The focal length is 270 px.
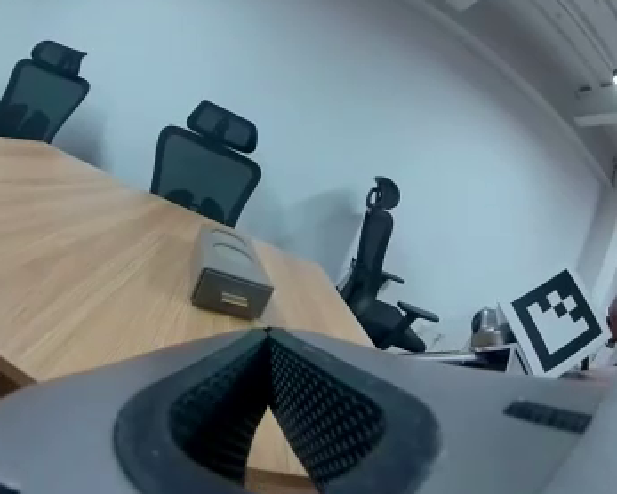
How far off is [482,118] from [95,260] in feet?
8.258

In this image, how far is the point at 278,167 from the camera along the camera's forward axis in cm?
165.0

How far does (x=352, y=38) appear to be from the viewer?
58.86 inches

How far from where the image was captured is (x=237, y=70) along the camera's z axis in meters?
1.413

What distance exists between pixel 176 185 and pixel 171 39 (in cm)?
111.1

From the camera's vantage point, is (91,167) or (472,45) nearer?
(91,167)

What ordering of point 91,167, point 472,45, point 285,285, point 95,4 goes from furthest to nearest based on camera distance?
1. point 472,45
2. point 95,4
3. point 91,167
4. point 285,285

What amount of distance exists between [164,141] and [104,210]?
0.642 m

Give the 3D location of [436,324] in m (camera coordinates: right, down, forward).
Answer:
(1.090, 0.671, 2.253)

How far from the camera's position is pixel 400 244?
197.5 centimetres

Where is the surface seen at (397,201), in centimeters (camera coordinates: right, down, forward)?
(46.9, -22.7, 138.9)

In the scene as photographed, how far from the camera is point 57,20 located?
96.5 cm

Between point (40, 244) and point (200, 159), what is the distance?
937 mm

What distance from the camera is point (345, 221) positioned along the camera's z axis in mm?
1846

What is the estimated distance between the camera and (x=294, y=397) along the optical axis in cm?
9.5

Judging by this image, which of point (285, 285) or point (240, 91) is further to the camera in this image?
point (240, 91)

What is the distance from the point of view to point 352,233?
1.882 meters

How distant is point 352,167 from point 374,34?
968 millimetres

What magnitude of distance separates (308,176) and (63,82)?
5.113 ft

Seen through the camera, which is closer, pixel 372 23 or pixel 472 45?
pixel 372 23

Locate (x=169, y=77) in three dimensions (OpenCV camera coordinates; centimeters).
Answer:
(-85.9, -106.8, 133.0)

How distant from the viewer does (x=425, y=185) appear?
74.74 inches

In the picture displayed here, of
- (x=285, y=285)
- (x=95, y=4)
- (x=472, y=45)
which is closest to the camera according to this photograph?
(x=285, y=285)
